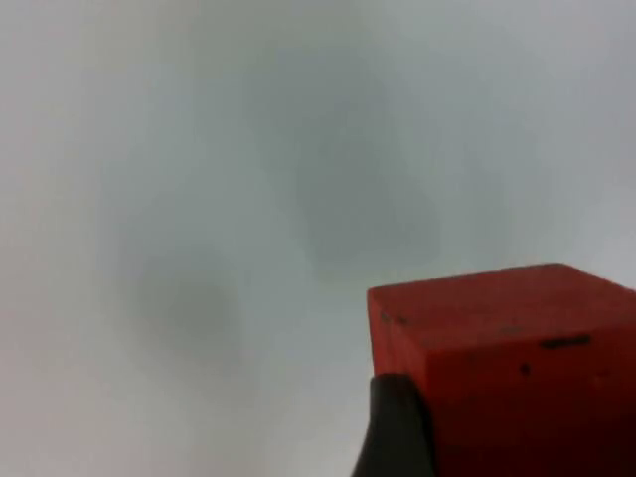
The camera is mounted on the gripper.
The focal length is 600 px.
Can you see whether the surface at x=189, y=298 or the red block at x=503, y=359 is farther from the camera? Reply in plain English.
That's the surface at x=189, y=298.

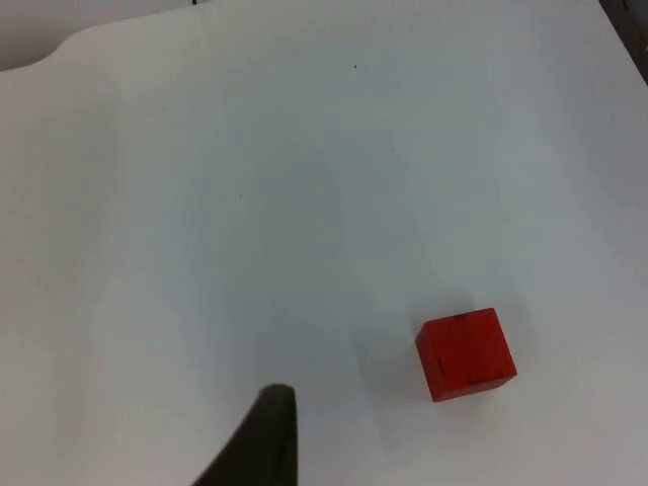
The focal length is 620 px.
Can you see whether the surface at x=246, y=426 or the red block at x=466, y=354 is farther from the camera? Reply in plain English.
That's the red block at x=466, y=354.

